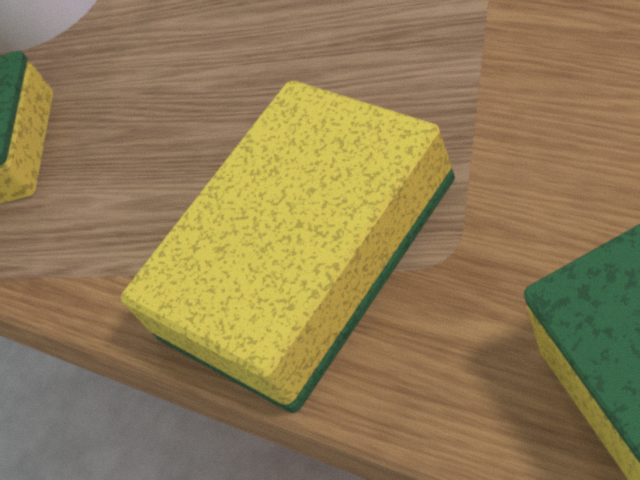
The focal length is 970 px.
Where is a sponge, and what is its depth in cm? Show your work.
Position in the image: (292, 240)
Edge pixels: (202, 364), (375, 106)
Apparent span = sqrt((375 - 202)**2 + (364 - 106)**2) = 311 px
True span ~ 11.4 cm
Depth = focal length * true span / apparent span = 970 * 11.4 / 311 = 35.6 cm
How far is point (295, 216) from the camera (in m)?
0.341
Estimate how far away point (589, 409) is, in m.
0.283
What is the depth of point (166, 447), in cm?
116.5
